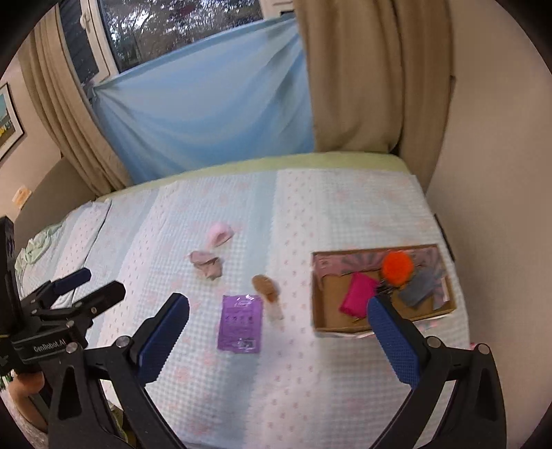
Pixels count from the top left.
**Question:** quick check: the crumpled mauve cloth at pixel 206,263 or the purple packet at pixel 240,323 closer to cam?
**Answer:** the purple packet

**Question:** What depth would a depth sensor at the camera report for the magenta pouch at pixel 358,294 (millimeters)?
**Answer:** ~433 millimetres

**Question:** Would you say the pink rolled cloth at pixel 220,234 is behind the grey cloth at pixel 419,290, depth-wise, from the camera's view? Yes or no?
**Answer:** yes

